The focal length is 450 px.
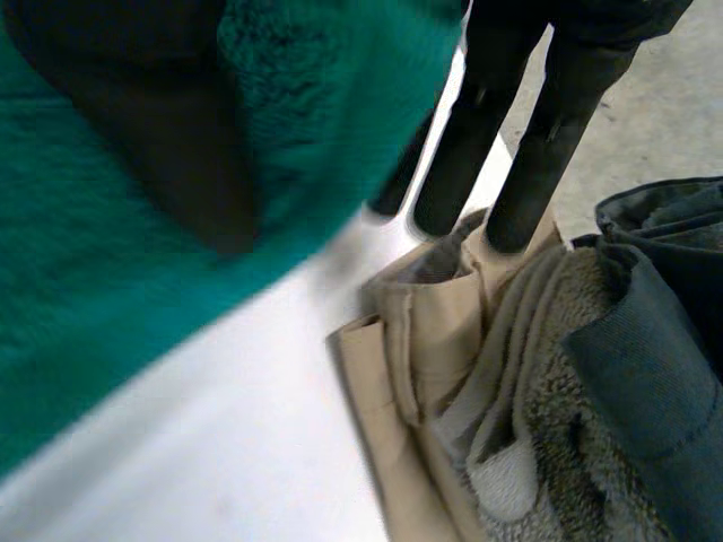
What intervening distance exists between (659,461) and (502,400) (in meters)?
0.06

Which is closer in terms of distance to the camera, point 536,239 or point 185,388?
point 185,388

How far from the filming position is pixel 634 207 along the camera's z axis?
25.7 cm

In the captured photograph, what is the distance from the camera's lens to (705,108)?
43.6 centimetres

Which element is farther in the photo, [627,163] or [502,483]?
[627,163]

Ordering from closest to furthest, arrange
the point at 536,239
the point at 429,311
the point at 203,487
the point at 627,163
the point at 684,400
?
1. the point at 684,400
2. the point at 203,487
3. the point at 429,311
4. the point at 536,239
5. the point at 627,163

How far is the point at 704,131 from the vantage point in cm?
44.3

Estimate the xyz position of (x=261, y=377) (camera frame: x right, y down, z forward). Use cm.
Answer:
(-3.3, 3.8, 15.5)

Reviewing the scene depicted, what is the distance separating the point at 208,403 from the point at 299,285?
0.06 meters

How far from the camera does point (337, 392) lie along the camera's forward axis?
0.590 ft

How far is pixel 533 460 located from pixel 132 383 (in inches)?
4.75

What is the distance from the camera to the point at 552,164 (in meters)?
0.13

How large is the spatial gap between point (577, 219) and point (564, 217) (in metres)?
0.01

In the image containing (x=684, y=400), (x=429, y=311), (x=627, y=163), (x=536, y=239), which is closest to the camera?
(x=684, y=400)

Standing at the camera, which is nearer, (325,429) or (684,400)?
(684,400)

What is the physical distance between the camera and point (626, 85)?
456 millimetres

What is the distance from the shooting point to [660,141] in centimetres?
46.3

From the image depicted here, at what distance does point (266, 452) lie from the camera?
0.482ft

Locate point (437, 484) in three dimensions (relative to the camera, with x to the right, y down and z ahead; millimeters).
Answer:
(30, 82, 166)

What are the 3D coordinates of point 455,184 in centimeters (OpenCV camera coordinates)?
(3.3, -2.7, 14.8)

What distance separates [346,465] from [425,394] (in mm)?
42

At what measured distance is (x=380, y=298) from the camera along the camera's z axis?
186 millimetres
